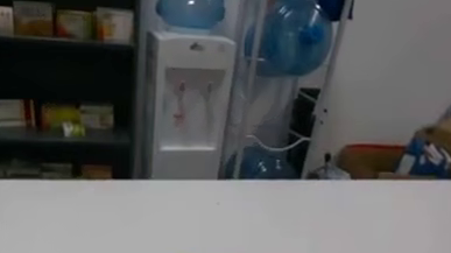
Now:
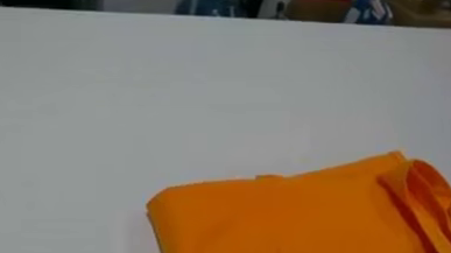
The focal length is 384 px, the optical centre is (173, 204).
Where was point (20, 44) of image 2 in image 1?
[0, 216]
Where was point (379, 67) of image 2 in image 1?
[392, 227]
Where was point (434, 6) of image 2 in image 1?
out of view
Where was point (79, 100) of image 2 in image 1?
out of view
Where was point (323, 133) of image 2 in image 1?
out of view
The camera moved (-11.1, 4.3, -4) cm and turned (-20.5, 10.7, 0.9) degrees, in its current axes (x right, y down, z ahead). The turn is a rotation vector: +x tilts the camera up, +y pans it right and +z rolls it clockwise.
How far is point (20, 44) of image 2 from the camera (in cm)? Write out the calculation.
Match in image 1: (0, 216)
Lens distortion: small
Corrected for the turn = (0, 216) rotated by (20.5, -10.7, -0.9) degrees = (-111, 70)
Parallax in x = -111 − 20 = -131 px
Pixels from centre = -111 − 173 = -284 px
Depth = (focal length × move right − pixels from centre × move ahead) ÷ parallax = (384 × (-11.1) − (-284) × (-4)) ÷ (-131) = (-4262.4 − 1136) ÷ (-131) = -5398.4 ÷ (-131) = 41.2 cm
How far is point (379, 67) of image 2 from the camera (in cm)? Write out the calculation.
Match in image 1: (392, 227)
Lens distortion: small
Corrected for the turn = (392, 227) rotated by (20.5, -10.7, -0.9) degrees = (311, 87)
Parallax in x = 311 − 379 = -68 px
Pixels from centre = 311 − 173 = 138 px
Depth = (focal length × move right − pixels from centre × move ahead) ÷ parallax = (384 × (-11.1) − 138 × (-4)) ÷ (-68) = (-4262.4 − (-552)) ÷ (-68) = -3710.4 ÷ (-68) = 54.6 cm
